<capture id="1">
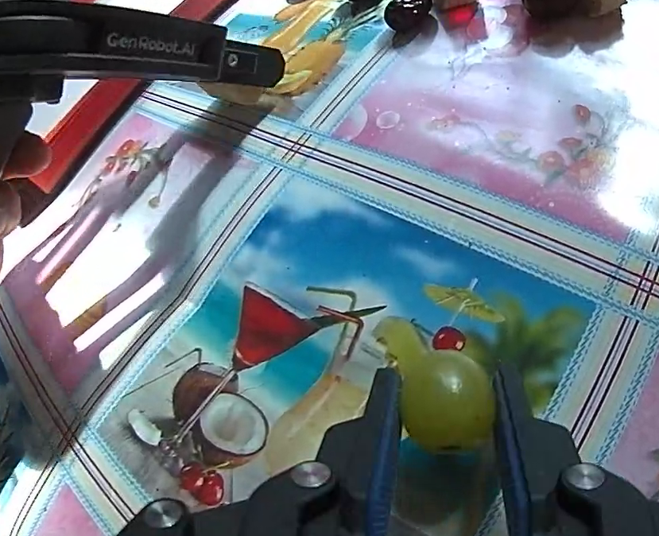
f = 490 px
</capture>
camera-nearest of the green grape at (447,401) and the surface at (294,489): surface at (294,489)
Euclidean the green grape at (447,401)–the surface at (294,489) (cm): 4.3
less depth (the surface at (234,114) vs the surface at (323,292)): surface at (323,292)
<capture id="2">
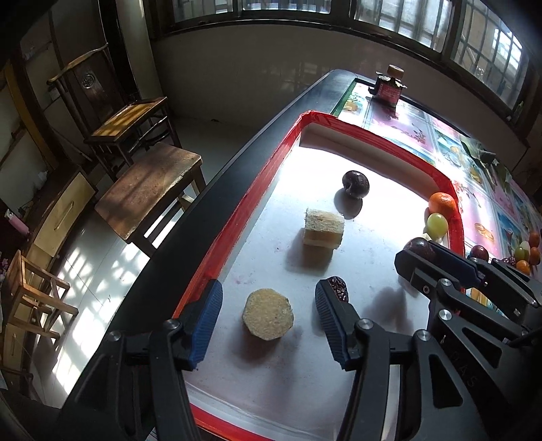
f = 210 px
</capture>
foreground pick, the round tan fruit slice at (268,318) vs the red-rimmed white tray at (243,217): round tan fruit slice
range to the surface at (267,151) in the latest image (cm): 22.1
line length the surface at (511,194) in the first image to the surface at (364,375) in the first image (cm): 7.8
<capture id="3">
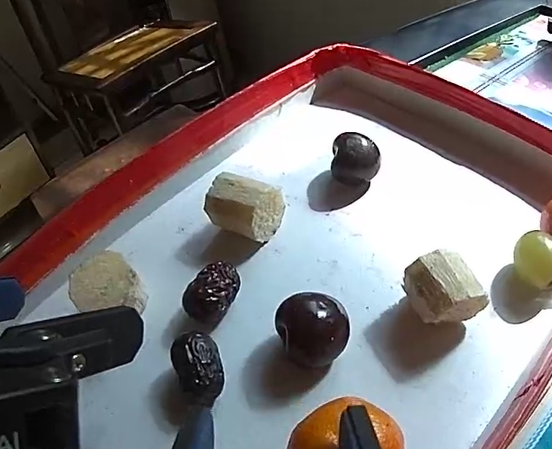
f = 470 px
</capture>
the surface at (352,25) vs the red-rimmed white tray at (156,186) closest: red-rimmed white tray at (156,186)
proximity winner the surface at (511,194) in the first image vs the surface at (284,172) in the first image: surface at (511,194) in the first image
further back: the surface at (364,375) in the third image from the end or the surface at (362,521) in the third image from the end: surface at (364,375) in the third image from the end
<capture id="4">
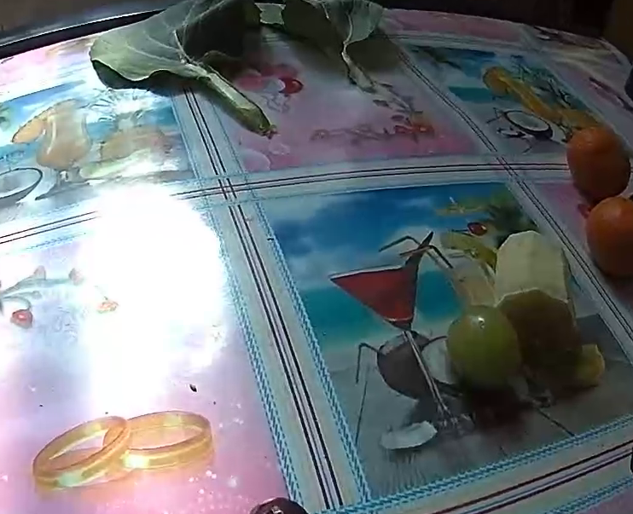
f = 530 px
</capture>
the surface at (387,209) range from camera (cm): 22.2
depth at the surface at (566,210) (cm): 24.6
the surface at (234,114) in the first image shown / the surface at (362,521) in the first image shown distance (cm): 20.4
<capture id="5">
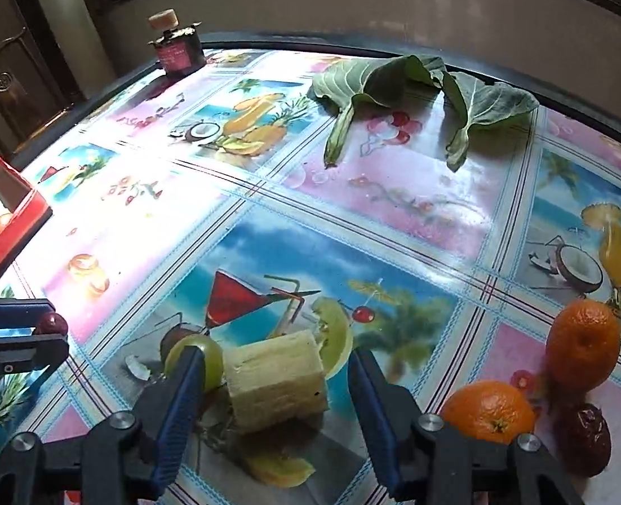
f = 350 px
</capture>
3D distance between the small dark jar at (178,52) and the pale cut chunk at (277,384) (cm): 40.7
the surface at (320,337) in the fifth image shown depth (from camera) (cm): 14.5
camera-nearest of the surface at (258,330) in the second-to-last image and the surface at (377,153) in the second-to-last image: surface at (258,330) in the second-to-last image
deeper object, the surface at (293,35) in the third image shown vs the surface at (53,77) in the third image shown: surface at (293,35) in the third image shown
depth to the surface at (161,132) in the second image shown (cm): 141.1
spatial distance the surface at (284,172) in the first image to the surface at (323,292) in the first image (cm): 6.1
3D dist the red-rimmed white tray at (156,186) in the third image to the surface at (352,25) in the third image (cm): 144.0
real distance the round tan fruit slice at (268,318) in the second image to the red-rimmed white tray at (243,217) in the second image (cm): 7.3
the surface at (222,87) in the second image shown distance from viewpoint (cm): 120.7
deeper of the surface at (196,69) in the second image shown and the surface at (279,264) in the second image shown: surface at (196,69) in the second image shown
